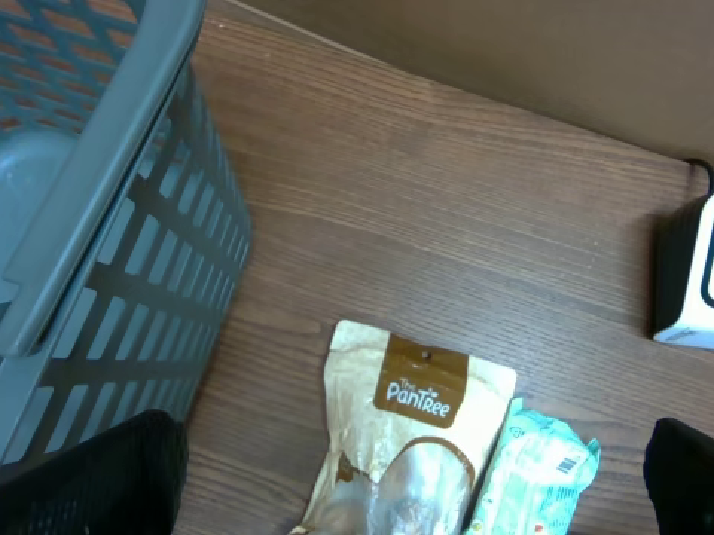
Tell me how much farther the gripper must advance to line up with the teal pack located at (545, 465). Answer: Around 197 mm.
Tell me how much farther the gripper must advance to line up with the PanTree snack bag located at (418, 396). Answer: Around 217 mm.
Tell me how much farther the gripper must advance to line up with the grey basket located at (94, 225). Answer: Around 69 mm.
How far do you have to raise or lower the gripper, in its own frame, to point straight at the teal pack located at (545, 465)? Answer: Down by 229 mm.
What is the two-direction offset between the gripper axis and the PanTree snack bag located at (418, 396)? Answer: Right by 5 mm, down by 176 mm.
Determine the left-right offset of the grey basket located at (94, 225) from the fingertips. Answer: Left by 98 mm.
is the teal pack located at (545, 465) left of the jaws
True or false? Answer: False.
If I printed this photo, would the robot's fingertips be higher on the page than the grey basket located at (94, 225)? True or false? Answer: False.
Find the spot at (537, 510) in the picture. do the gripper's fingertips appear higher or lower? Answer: Higher.
